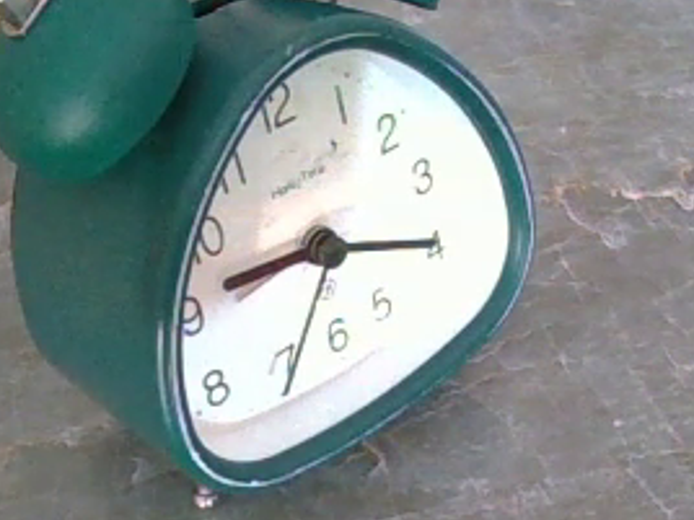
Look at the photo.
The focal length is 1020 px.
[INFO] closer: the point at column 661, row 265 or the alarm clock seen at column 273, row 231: the alarm clock seen at column 273, row 231
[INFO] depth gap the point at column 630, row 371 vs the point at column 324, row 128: 4.7 cm
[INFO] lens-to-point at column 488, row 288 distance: 20.3 cm
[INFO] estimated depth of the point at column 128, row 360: 16.3 cm
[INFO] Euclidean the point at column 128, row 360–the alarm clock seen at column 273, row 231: 3.3 cm
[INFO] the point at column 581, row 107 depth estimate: 29.0 cm
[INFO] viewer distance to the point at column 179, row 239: 15.2 cm
